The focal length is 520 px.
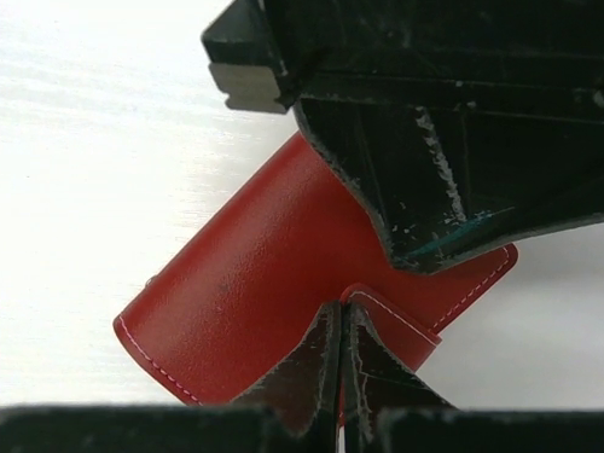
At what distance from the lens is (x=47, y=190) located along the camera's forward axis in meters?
0.163

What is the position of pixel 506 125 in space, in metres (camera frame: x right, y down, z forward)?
(0.036, -0.018, 0.089)

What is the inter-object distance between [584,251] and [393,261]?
0.085 m

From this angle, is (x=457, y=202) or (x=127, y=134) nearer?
(x=457, y=202)

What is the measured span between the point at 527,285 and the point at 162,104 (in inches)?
5.33

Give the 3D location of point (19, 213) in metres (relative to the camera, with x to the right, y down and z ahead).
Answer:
(-0.084, -0.004, 0.163)

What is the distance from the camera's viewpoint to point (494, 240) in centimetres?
11.2

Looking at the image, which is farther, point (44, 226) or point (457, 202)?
point (44, 226)

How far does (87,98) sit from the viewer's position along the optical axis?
0.522ft

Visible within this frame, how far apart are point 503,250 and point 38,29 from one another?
0.484ft

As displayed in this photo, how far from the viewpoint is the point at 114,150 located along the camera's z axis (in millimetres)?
162

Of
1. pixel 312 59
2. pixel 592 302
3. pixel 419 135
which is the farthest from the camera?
pixel 592 302

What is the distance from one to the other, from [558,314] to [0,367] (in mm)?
190

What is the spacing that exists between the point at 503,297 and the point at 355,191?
0.094 m

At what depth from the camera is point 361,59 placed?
0.239ft

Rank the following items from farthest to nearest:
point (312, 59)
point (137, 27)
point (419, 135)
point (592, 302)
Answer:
1. point (592, 302)
2. point (137, 27)
3. point (419, 135)
4. point (312, 59)

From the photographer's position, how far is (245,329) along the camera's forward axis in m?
0.155

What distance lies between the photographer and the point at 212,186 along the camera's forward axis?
0.166 m

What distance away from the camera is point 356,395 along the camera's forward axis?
3.21 inches

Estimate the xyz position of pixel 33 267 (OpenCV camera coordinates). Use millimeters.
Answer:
(-82, 13, 166)

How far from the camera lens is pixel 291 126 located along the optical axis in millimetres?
164

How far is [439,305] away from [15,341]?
133 millimetres
